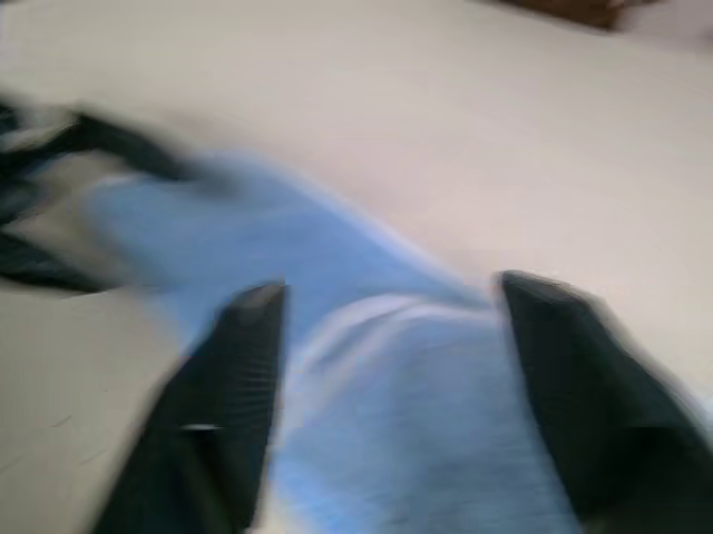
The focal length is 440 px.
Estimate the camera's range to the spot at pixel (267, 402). It's about 7.8 cm away.
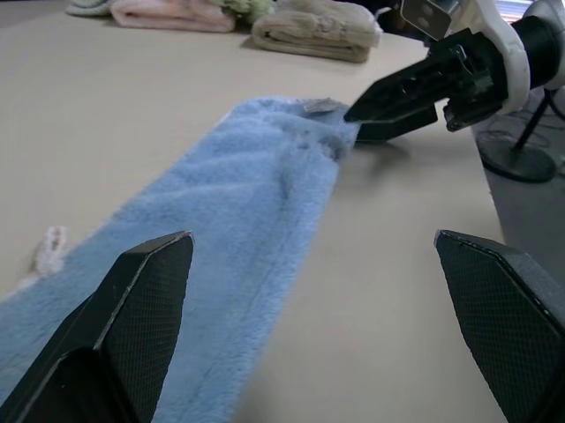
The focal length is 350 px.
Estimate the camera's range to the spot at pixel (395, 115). It's about 24.8 cm away.
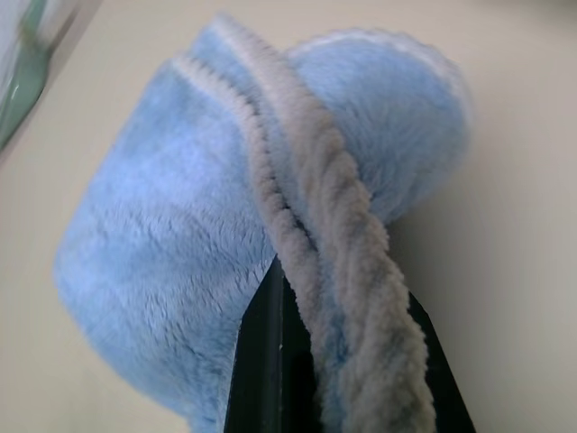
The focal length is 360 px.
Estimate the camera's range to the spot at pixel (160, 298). It's about 10.1 cm away.
